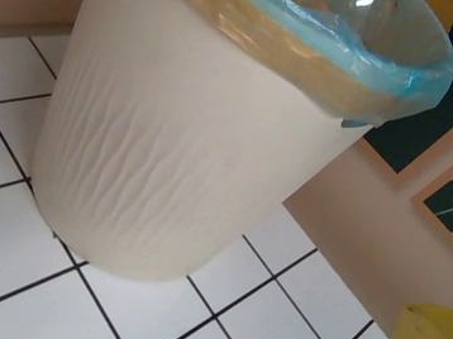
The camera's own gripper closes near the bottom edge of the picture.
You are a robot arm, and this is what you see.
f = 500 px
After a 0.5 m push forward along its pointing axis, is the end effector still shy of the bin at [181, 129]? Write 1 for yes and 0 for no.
0
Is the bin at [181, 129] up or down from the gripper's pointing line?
down
